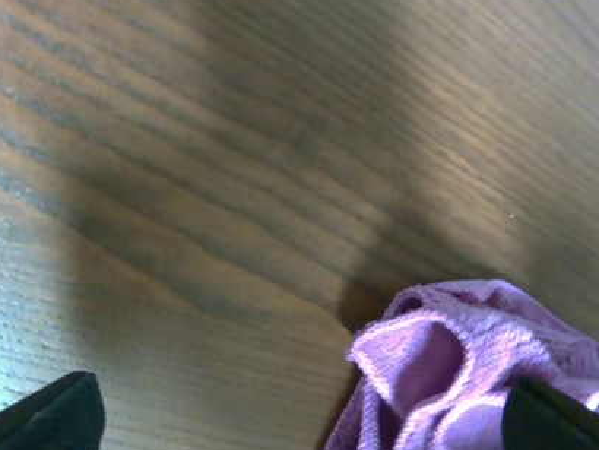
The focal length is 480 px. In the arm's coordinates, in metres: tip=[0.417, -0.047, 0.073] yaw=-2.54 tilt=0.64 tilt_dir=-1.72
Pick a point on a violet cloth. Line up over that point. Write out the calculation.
Violet cloth: at (465, 333)
Going straight down, the gripper lands at: (191, 323)
Offset right in the picture ≈ 0.076 m
Offset up in the picture ≈ 0.000 m
Picture right, in the arm's axes = (cos(yaw), sin(yaw)) = (cos(-2.54), sin(-2.54)) = (-0.824, -0.566)
Picture up, in the arm's axes = (-sin(yaw), cos(yaw)) = (0.566, -0.824)
Move = offset right · picture right + offset up · picture up = 0.076 · (-0.824, -0.566) + 0.000 · (0.566, -0.824) = (-0.063, -0.043) m
New position = tip + move = (0.417, -0.047) + (-0.063, -0.043) = (0.354, -0.090) m
Length of the move = √((-0.063)² + (-0.043)²) = 0.076 m
Already lined up (within 0.02 m)? 0.076 ≥ 0.02, so no
